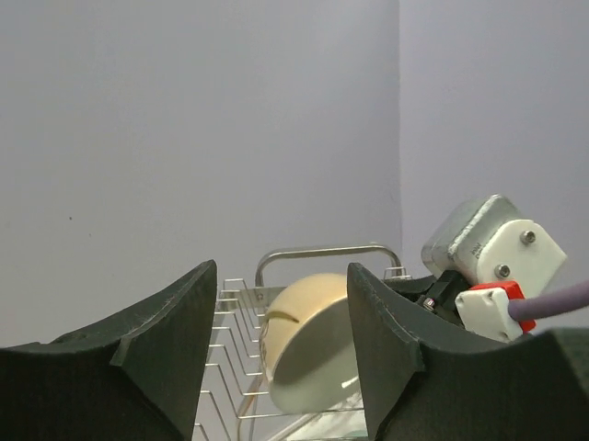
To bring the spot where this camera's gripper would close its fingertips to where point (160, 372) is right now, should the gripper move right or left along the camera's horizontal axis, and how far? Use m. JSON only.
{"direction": "left", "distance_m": 0.027}

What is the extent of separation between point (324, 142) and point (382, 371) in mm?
621

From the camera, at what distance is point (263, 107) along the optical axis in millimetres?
589

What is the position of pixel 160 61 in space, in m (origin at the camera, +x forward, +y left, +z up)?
(0.481, 0.184, 0.221)

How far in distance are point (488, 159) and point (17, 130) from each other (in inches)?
27.73

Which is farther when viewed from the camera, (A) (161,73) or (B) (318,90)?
(B) (318,90)

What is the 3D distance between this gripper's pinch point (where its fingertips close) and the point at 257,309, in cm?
38.1

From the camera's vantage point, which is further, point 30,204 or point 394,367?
point 30,204

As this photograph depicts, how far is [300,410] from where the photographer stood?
263mm

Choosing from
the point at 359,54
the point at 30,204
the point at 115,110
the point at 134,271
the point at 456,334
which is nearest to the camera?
the point at 456,334

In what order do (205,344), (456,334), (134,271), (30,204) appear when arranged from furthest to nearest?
1. (134,271)
2. (30,204)
3. (205,344)
4. (456,334)

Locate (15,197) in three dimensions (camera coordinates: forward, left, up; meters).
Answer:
(0.410, 0.325, 0.031)

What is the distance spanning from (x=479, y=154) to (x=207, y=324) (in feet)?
2.173

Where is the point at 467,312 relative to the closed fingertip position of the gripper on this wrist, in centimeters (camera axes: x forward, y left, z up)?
(0.2, -7.8, -1.8)

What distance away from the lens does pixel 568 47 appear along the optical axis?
1.696ft

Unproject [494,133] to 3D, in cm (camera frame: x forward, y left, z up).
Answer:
(62.7, -34.6, 16.0)

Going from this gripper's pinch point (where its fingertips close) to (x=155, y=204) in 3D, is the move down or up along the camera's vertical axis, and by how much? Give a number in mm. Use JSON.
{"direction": "up", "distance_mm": 48}

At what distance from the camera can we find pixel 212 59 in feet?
1.715

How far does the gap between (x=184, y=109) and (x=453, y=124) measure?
49.1cm

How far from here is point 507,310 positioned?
0.140 m

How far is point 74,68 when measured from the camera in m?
0.424

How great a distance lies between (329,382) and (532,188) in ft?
1.734

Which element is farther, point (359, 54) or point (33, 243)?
point (359, 54)

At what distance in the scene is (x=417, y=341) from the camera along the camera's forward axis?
71 millimetres

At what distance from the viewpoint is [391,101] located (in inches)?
30.31

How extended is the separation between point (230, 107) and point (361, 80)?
0.295 metres

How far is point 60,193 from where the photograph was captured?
0.436 metres
